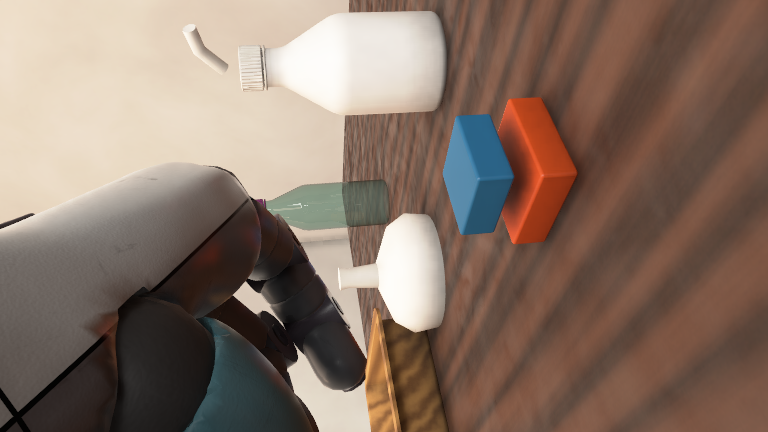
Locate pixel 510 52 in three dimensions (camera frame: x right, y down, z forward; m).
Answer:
(0.086, -0.111, 0.401)

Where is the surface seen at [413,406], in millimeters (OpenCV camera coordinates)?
(33, 212, 657)

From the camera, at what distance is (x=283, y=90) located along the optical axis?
162.4 centimetres

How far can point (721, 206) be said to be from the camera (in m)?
0.218

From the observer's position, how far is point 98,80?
4.936 feet

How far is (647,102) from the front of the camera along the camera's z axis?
25.6 centimetres

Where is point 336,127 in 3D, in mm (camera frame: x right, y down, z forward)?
(-142, -264, 1763)

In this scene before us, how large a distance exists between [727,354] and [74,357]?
223 mm

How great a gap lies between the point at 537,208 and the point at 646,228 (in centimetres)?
8.1

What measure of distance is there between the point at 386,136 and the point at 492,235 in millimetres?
459

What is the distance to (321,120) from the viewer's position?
1.732 meters

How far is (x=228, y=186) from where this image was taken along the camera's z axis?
0.147 meters

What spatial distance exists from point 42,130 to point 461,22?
58.29 inches

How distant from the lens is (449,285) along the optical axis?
602 millimetres

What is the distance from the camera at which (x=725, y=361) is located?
0.727 feet

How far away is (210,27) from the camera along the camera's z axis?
143.8 cm

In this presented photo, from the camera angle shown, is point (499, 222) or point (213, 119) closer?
point (499, 222)

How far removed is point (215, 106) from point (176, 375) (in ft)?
5.357

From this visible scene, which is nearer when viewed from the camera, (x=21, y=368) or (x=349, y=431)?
(x=21, y=368)

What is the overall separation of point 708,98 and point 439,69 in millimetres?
341

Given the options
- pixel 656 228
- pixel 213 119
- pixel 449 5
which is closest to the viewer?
pixel 656 228

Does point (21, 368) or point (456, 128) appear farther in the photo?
point (456, 128)

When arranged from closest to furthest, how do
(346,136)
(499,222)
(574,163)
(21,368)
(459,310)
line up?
1. (21,368)
2. (574,163)
3. (499,222)
4. (459,310)
5. (346,136)
